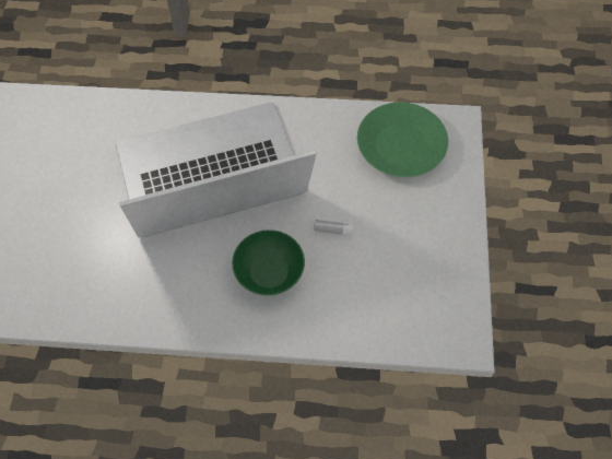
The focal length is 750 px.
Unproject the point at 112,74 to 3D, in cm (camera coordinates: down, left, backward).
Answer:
(-57.2, 71.8, -276.5)

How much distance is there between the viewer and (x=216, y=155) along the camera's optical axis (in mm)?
1462

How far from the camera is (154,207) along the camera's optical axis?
1241 mm

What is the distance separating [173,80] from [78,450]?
134.9cm

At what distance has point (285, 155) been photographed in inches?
57.61

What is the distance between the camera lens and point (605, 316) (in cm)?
231.9

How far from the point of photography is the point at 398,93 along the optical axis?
2724mm

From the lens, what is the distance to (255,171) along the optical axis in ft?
4.010

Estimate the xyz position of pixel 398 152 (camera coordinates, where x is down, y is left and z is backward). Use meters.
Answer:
(-0.151, -0.181, -1.477)

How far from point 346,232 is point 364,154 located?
0.169m

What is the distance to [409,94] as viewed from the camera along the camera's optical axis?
272.2cm

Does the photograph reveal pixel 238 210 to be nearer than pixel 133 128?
Yes

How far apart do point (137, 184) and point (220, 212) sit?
180 mm

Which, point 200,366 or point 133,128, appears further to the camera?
point 200,366

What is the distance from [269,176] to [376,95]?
5.030 feet

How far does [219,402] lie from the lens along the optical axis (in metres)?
2.186
